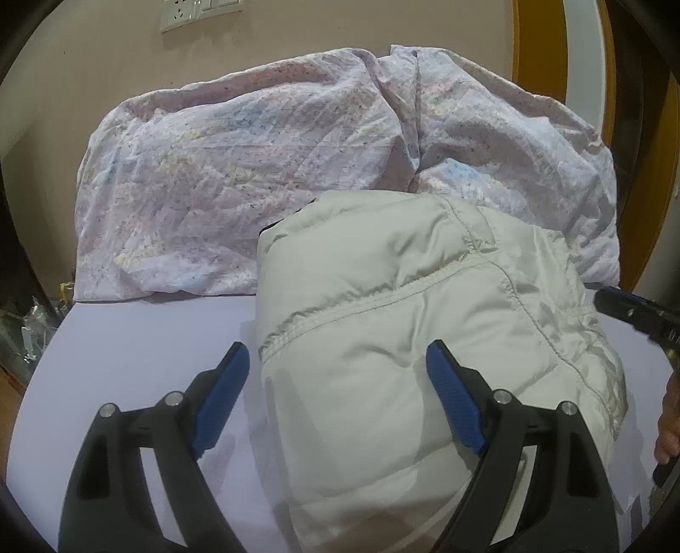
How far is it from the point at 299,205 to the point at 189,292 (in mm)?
185

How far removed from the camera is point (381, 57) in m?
0.298

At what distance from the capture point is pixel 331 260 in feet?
0.508

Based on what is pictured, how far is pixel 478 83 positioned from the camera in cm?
28.3

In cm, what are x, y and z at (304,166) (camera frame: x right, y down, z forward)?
(-4.1, -13.2, 29.2)

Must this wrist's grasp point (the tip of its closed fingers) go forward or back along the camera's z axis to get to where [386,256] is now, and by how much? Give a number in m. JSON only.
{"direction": "forward", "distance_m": 0.026}

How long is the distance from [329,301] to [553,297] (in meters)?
0.173

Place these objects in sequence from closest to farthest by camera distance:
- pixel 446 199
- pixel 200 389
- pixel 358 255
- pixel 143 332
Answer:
pixel 200 389, pixel 358 255, pixel 446 199, pixel 143 332

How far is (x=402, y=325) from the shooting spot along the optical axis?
0.438 feet

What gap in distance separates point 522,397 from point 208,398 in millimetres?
140

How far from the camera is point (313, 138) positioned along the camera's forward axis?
0.288 metres

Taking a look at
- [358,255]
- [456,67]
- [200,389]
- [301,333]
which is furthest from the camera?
[456,67]

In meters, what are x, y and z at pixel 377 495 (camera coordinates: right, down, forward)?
(0.016, 0.092, 0.080)

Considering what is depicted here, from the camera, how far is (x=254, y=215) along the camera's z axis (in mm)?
292

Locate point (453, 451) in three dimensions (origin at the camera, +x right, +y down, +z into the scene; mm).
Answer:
(50, 75, 86)

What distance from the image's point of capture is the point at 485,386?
7.7cm

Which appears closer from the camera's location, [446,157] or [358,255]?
[358,255]

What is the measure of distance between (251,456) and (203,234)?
0.843ft

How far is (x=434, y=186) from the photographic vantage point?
0.328m

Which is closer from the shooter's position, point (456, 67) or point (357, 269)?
point (357, 269)

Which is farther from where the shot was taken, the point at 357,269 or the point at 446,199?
the point at 446,199

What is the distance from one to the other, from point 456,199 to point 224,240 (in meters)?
0.263

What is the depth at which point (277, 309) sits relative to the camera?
0.486 ft

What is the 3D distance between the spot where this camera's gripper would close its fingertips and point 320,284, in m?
0.036

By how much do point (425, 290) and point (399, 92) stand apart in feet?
0.990

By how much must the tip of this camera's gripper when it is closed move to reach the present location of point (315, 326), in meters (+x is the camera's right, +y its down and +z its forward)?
(-0.012, -0.009, 0.004)

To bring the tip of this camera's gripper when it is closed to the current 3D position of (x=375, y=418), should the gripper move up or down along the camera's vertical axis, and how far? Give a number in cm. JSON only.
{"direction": "down", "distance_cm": 2.7}
